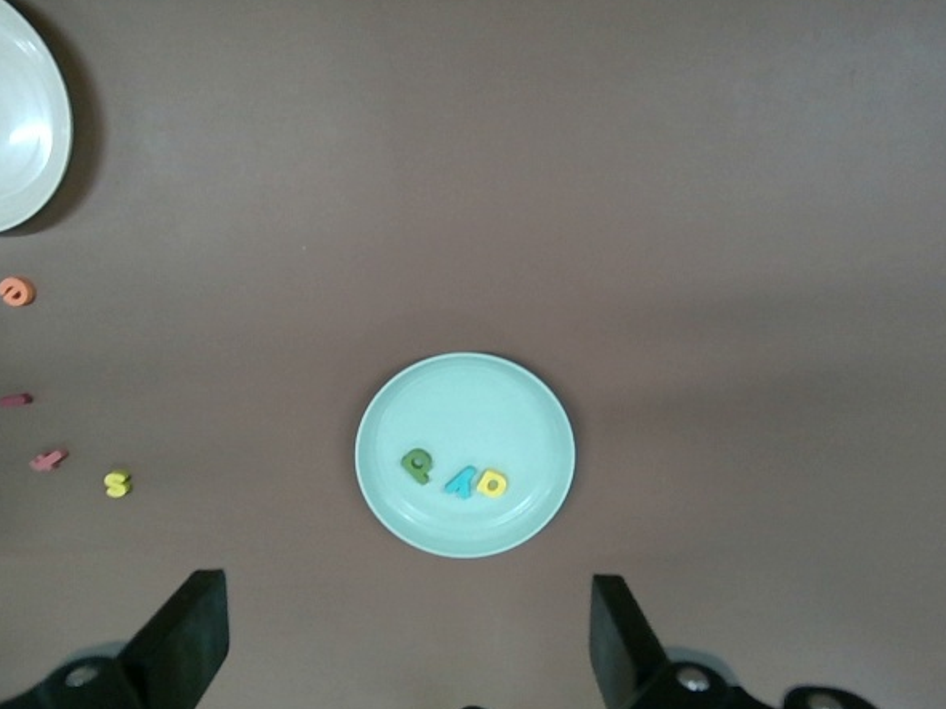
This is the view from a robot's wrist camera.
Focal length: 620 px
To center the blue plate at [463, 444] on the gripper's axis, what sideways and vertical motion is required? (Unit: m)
0.022 meters to the right, 0.064 meters down

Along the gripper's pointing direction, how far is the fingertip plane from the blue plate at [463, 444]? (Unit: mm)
408 millimeters

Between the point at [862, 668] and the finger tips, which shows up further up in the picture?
the finger tips

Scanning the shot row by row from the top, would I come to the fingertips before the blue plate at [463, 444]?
no

